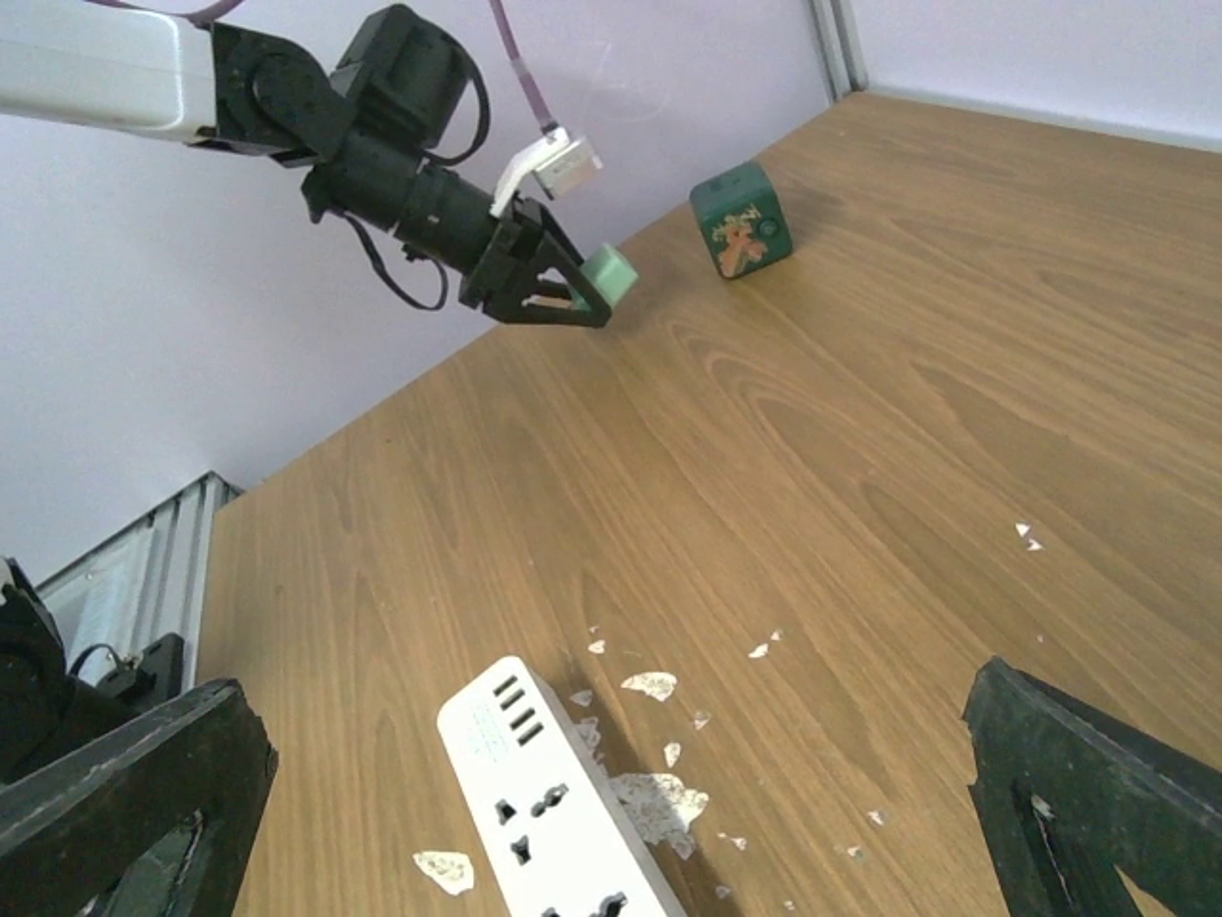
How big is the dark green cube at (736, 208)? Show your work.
Physical size ≈ 7.0 cm
Edge pixels: (722, 175), (761, 266)
Apparent size = √((761 − 722)² + (266 − 175)²) = 99 px
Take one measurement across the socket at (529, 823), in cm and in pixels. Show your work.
Physical size ≈ 5.3 cm
Edge pixels: (486, 849), (606, 779)
Apparent size = √((606 − 486)² + (849 − 779)²) = 139 px
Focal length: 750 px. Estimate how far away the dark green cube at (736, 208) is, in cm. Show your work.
Depth = focal length × physical size / apparent size = 750 × 7.0 / 99 = 53.0 cm
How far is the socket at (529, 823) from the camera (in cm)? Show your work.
Depth = focal length × physical size / apparent size = 750 × 5.3 / 139 = 28.6 cm
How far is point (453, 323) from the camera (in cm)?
71.4
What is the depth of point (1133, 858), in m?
0.07
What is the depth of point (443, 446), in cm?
56.6
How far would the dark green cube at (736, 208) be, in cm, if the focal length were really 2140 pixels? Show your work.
Depth = focal length × physical size / apparent size = 2140 × 7.0 / 99 = 151.3 cm
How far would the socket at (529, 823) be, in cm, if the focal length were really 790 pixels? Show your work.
Depth = focal length × physical size / apparent size = 790 × 5.3 / 139 = 30.1 cm
